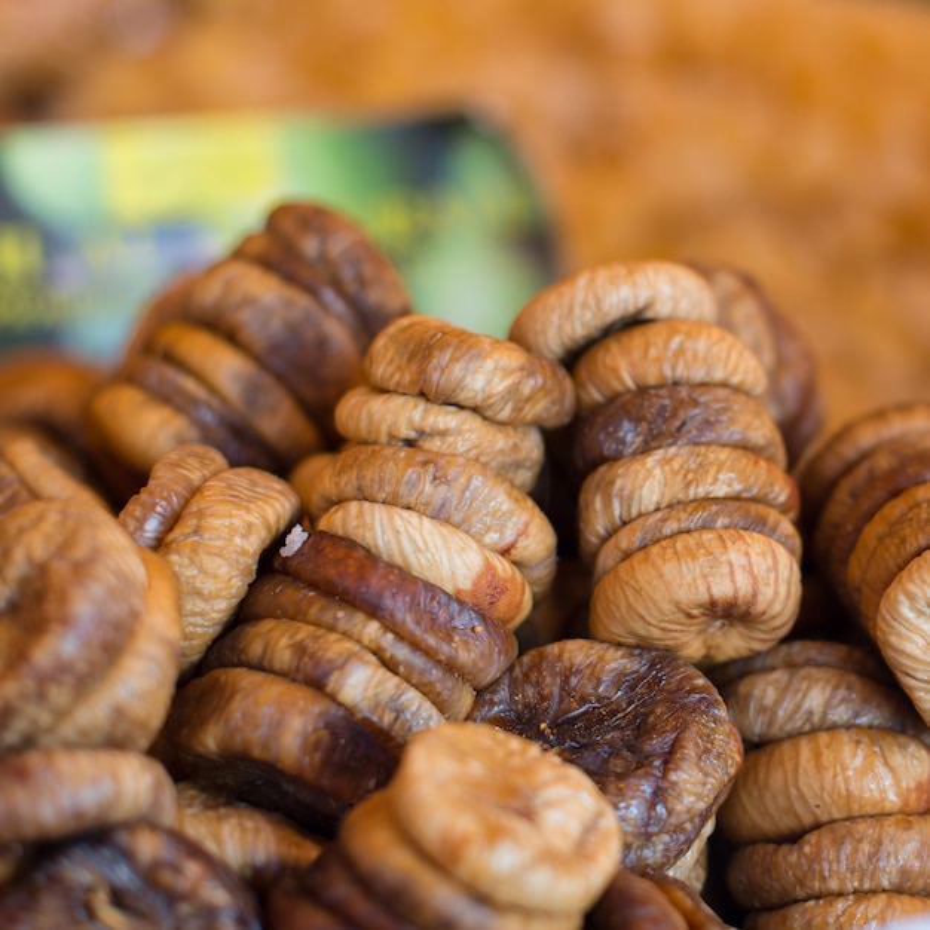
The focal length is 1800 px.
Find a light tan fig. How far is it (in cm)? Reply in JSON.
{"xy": [507, 817], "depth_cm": 30.1}
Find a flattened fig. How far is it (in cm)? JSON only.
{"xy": [626, 734], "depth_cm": 35.4}
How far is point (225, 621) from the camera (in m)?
0.354
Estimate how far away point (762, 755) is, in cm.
36.7
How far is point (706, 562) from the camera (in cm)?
35.0
